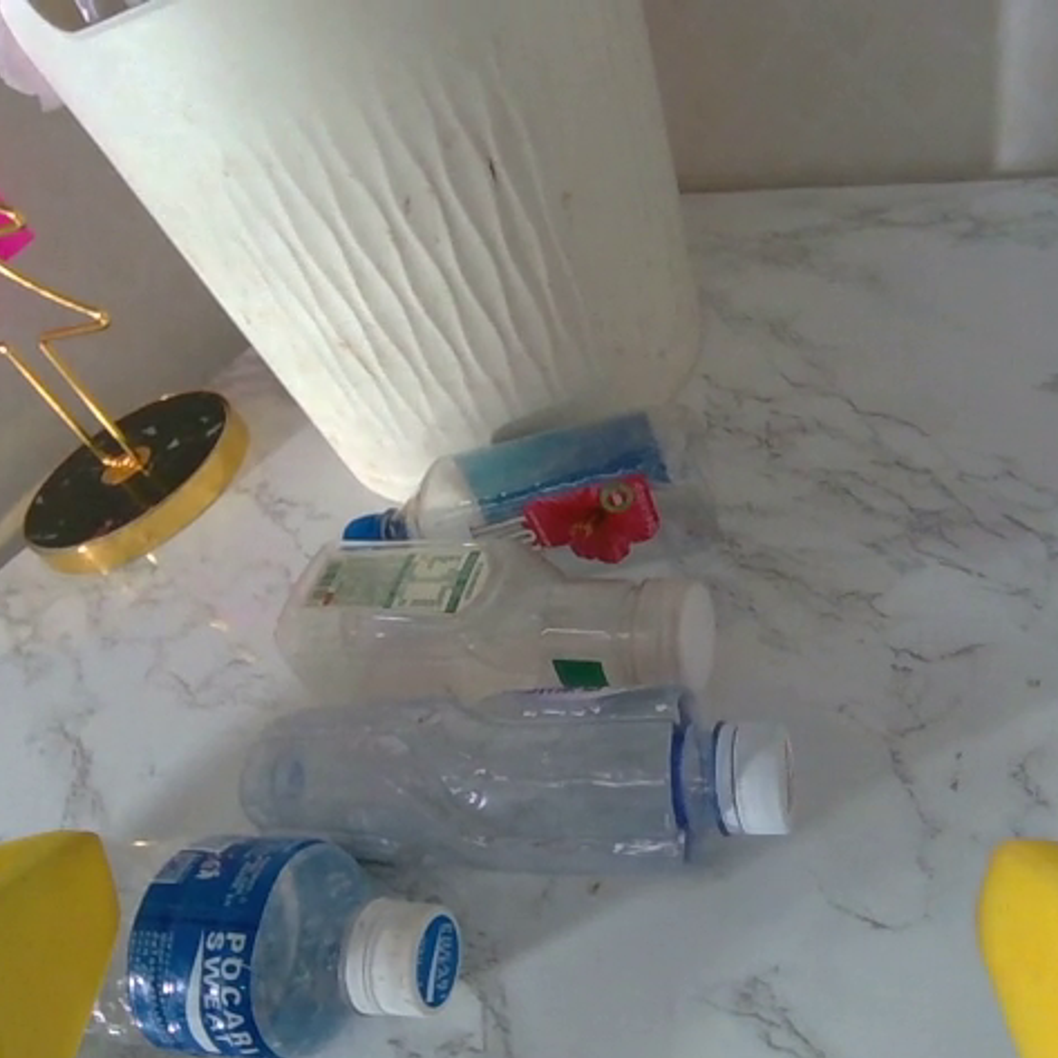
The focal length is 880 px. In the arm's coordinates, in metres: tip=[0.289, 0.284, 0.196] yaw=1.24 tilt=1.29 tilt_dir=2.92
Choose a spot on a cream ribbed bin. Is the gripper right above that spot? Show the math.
Cream ribbed bin: pixel (412, 244)
Where the gripper would land: below the image
Offset right in the image ≈ -0.066 m
Offset up in the image ≈ 0.282 m
Image right, in the arm's axes = (cos(yaw), sin(yaw)) = (cos(1.24), sin(1.24)) = (0.325, 0.946)
Image up, in the arm's axes = (-sin(yaw), cos(yaw)) = (-0.946, 0.325)
Move = offset right · image right + offset up · image up = -0.066 · (0.325, 0.946) + 0.282 · (-0.946, 0.325) = (-0.288, 0.029) m
Target = tip + move = (0.289, 0.284) + (-0.288, 0.029) = (0.001, 0.313) m
Distance to move = √((-0.288)² + 0.029²) = 0.289 m
Lined up (within 0.02 m)? 0.289 ≥ 0.02, so no
